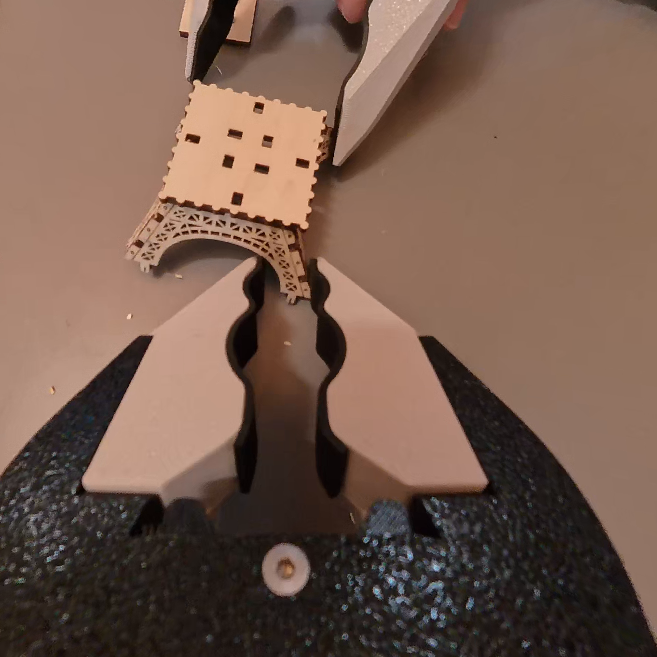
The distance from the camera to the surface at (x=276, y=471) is 139 millimetres.
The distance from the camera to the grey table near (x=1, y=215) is 134 millimetres.
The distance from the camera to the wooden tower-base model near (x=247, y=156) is 120 millimetres.
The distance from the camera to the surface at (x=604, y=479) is 161 millimetres.
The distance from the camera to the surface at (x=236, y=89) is 162 millimetres.
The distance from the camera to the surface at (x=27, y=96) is 143 millimetres.
